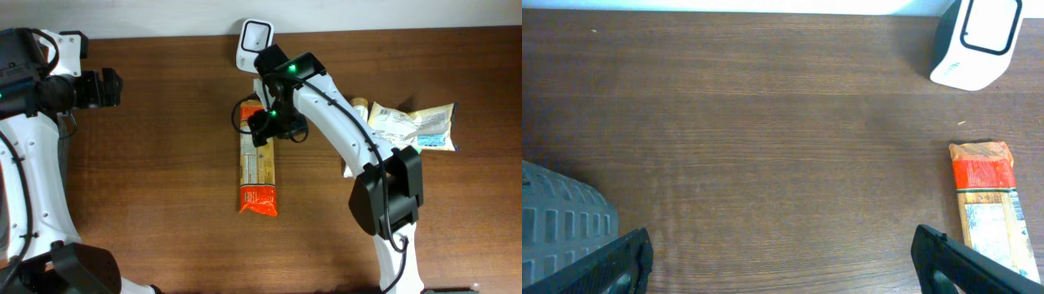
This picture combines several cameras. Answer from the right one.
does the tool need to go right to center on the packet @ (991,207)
Yes

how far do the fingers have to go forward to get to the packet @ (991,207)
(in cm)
21.2 cm

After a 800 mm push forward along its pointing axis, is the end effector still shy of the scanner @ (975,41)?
No

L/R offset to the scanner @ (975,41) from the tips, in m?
Right 0.270 m

